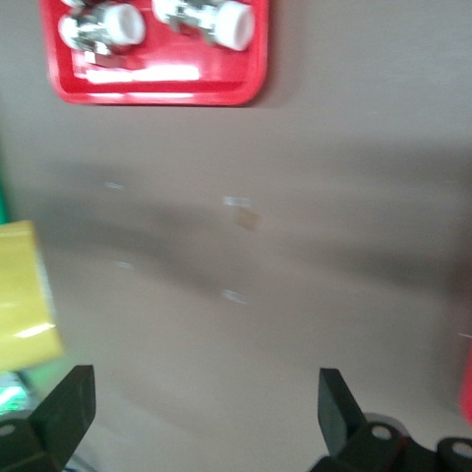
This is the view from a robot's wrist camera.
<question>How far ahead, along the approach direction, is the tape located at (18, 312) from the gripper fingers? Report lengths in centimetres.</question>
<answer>14.6</answer>
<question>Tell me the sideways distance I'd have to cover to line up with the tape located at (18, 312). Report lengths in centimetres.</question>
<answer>left 16.6</answer>
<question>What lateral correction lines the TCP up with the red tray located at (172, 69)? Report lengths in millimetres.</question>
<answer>left 62</answer>
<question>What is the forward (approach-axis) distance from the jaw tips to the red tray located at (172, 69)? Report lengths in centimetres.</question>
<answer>32.4</answer>
